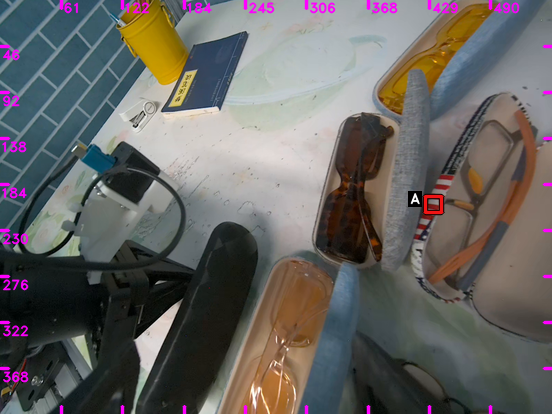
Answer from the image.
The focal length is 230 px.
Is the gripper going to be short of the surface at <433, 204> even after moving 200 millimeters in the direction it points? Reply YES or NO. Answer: NO.
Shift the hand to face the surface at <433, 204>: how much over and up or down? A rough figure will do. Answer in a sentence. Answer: Translate 135 millimeters to the right and 19 millimeters up.
